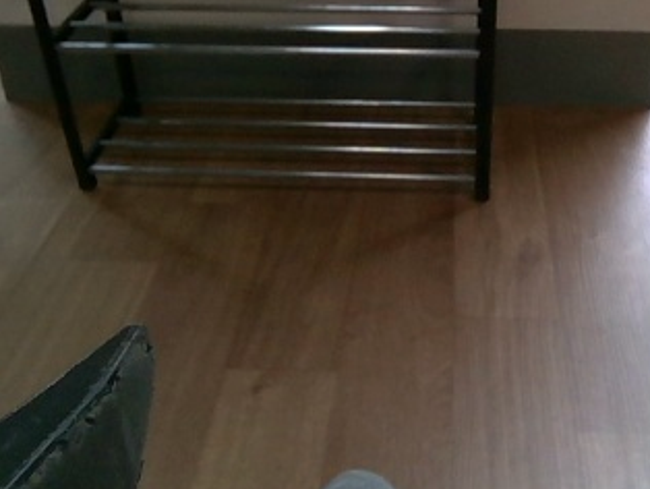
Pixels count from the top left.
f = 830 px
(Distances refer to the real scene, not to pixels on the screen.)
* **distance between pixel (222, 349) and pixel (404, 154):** 0.366 metres
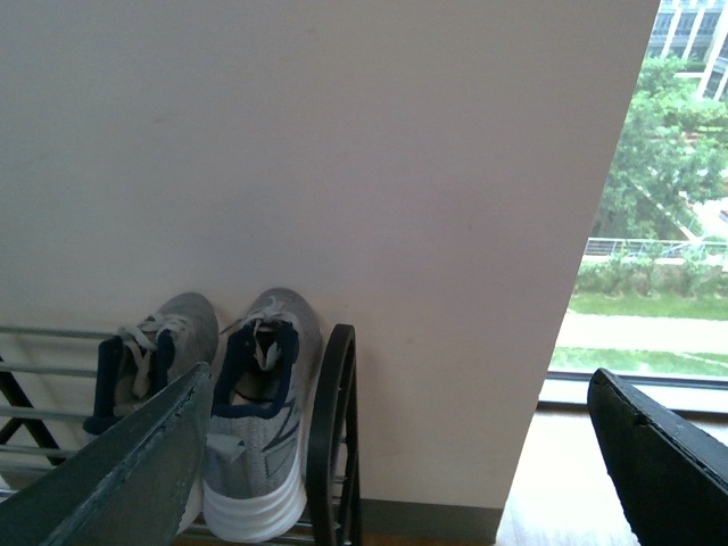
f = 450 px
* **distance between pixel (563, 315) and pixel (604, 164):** 0.176 metres
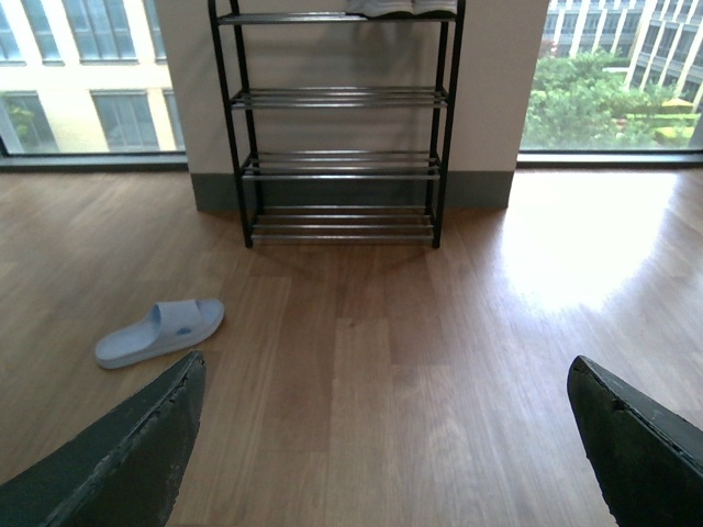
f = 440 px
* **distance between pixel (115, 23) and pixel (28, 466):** 1.363 metres
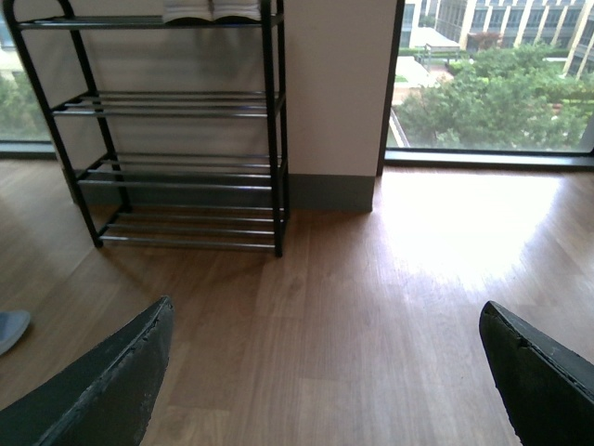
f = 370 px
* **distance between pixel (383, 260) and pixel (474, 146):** 0.744 metres
